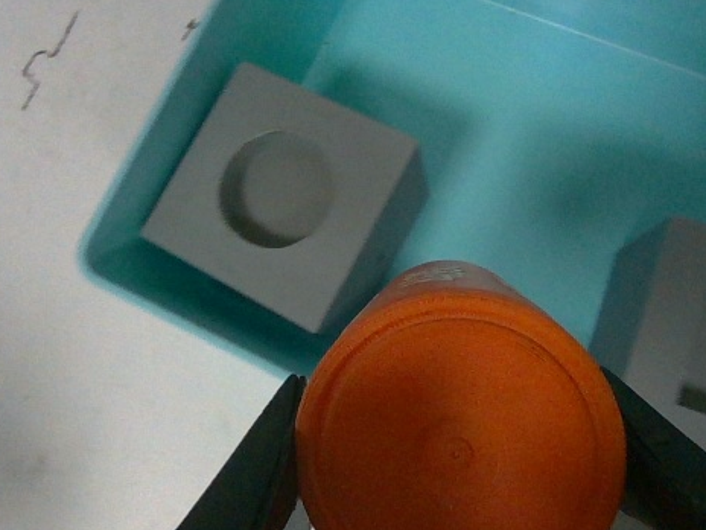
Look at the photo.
Query: Tell me the distance from the camera to pixel 524,357. (in centimeters)
Result: 8.1
Query: Which sits further from the lens, pixel 318,262 or pixel 207,383?
Result: pixel 207,383
Query: What is the depth value of pixel 616,288? (in centimeters)
Result: 28.1
